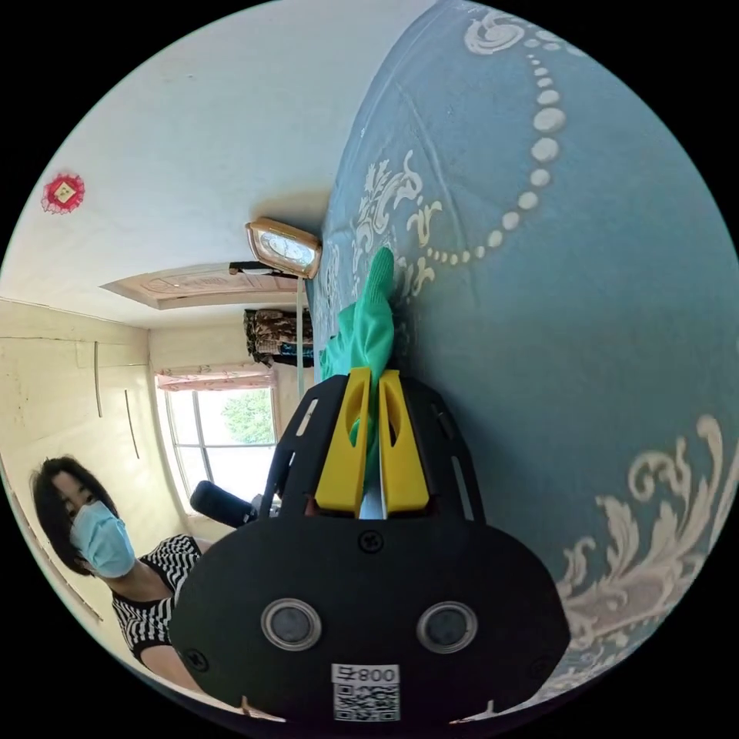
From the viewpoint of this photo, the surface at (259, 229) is 75 centimeters away.
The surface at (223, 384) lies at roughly 311 centimeters from the camera.
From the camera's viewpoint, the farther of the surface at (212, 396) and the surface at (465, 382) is the surface at (212, 396).
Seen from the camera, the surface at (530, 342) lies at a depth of 9 centimeters.
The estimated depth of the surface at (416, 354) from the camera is 20 centimeters.
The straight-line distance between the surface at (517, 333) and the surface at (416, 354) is 11 centimeters.
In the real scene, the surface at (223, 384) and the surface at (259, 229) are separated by 318 centimeters, point to point.
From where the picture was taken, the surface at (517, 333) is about 10 centimeters away.
